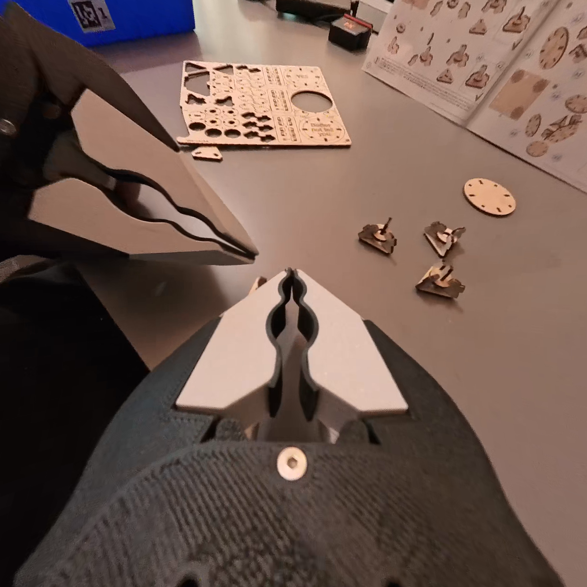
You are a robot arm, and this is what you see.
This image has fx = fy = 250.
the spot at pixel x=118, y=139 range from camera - 0.113 m
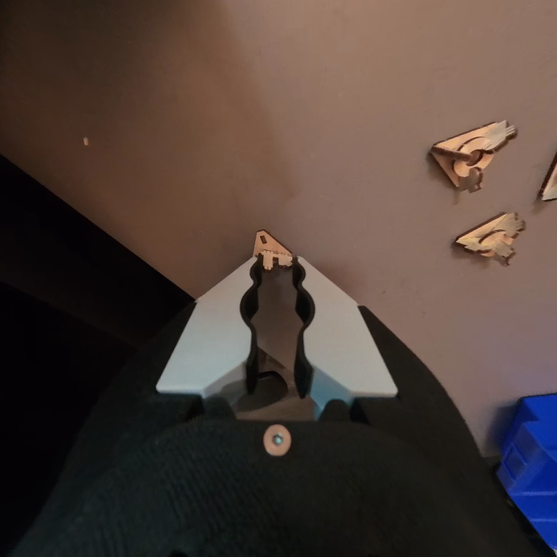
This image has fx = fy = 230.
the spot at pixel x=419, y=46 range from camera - 0.099 m
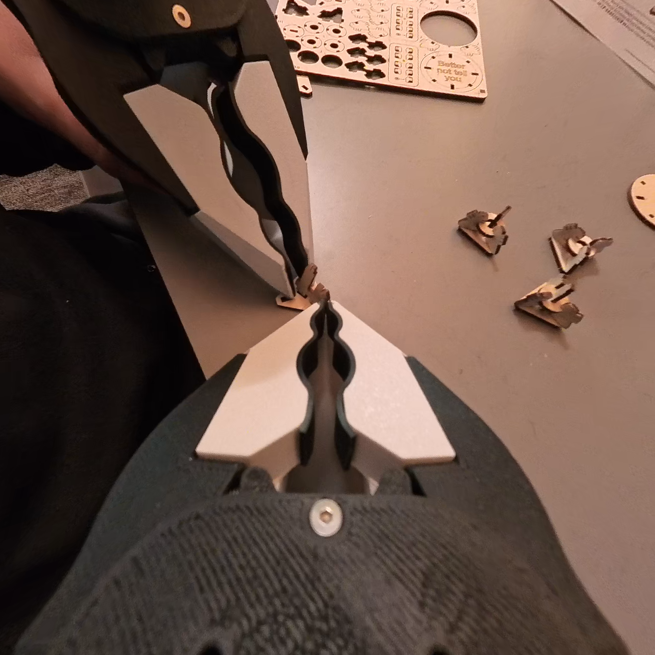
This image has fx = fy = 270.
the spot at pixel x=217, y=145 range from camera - 0.113 m
